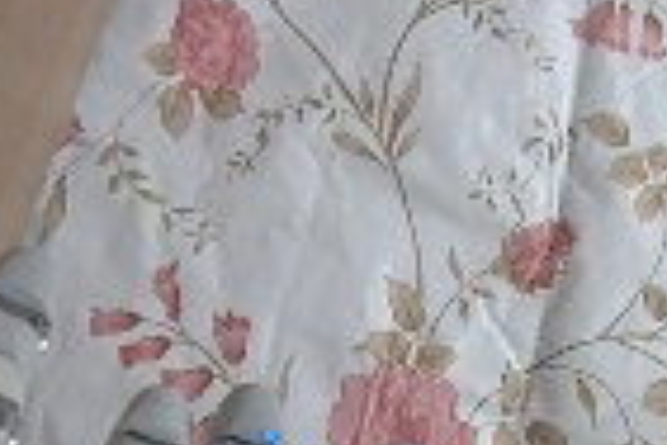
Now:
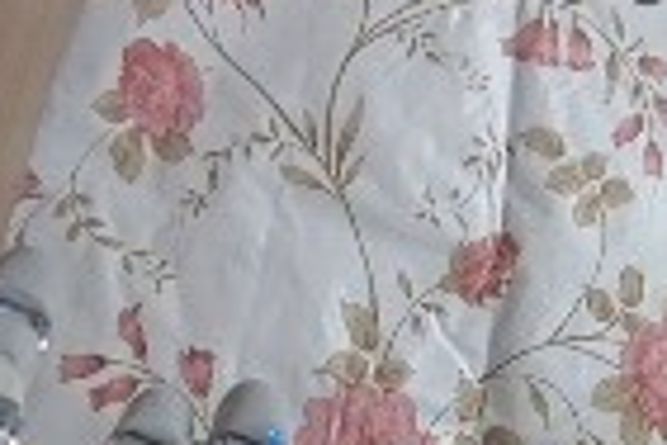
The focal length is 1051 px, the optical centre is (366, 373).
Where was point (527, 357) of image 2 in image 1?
[577, 351]
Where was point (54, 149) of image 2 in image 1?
[100, 96]
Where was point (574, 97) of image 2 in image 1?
[643, 85]
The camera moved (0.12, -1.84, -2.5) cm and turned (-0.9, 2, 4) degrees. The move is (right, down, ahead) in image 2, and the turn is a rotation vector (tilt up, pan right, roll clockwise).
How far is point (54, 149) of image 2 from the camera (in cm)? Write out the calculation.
In image 1: (100, 96)
Lens distortion: small, but non-square pixels can throw off triangulation
Estimated depth ≈ 54.0 cm
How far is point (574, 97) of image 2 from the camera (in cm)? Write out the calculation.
In image 1: (643, 85)
Lens distortion: small, but non-square pixels can throw off triangulation
Estimated depth ≈ 61.0 cm
